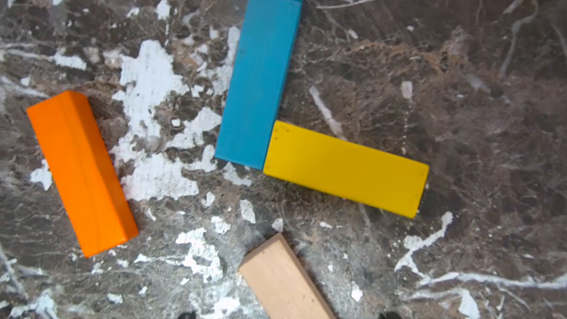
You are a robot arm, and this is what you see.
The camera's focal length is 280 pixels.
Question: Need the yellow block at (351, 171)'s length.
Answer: 89 mm

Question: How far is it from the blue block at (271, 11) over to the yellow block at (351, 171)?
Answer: 93 mm

